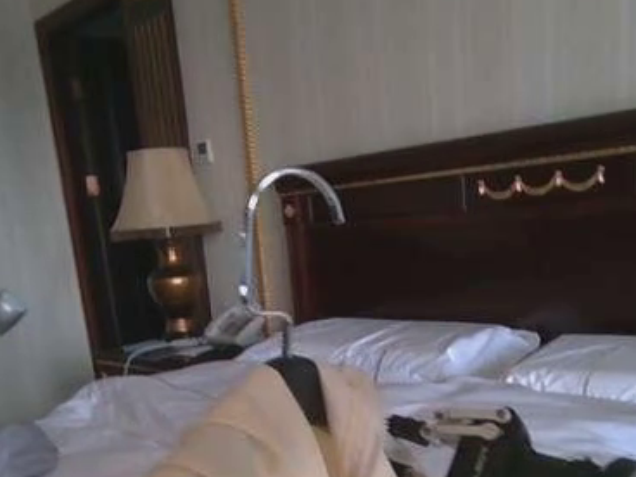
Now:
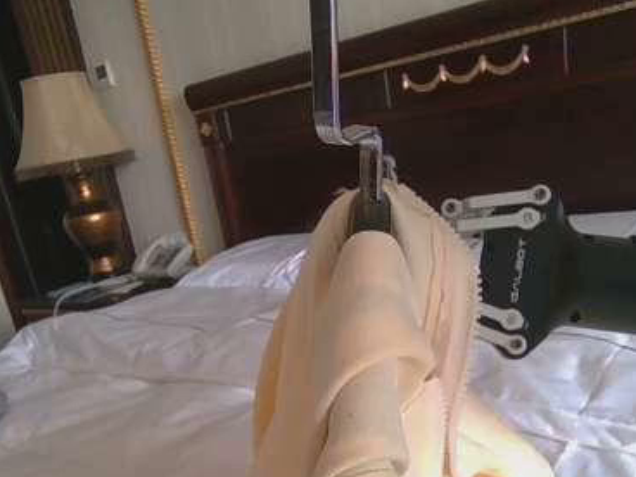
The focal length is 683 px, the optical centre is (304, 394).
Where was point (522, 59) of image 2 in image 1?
[597, 179]
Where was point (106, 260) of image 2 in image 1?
[182, 321]
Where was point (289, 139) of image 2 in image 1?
[368, 227]
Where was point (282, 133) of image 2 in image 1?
[360, 223]
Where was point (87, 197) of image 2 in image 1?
[172, 262]
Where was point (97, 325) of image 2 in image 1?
[154, 392]
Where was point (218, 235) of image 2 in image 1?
[290, 309]
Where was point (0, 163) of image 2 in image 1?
[103, 218]
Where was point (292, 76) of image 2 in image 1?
[374, 172]
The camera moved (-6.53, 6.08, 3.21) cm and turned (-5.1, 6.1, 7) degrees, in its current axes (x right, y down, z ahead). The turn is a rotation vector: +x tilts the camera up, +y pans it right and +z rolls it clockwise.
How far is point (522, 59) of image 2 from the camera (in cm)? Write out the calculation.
In image 1: (597, 179)
Lens distortion: small
Corrected for the turn = (597, 179) rotated by (5.1, -6.1, -7) degrees = (491, 90)
Shift in x = 491 - 522 = -31 px
Pixels from centre = 491 - 304 = 187 px
Depth = (focal length × move right - pixels from centre × move ahead) / shift = (683 × (-6.53) - 187 × 3.21) / (-31) = (-4459.99 - 600.27) / (-31) = -5060.26 / (-31) = 163.2 cm
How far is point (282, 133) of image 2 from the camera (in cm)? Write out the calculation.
In image 1: (360, 223)
Lens distortion: small
Corrected for the turn = (360, 223) rotated by (5.1, -6.1, -7) degrees = (262, 156)
Shift in y = 156 - 133 = 23 px
Pixels from centre = 156 - 394 = -238 px
Depth = (focal length × move down - pixels from centre × move ahead) / shift = (683 × 6.08 - (-238) × 3.21) / 23 = (4152.64 - (-763.98)) / 23 = 4916.62 / 23 = 213.8 cm
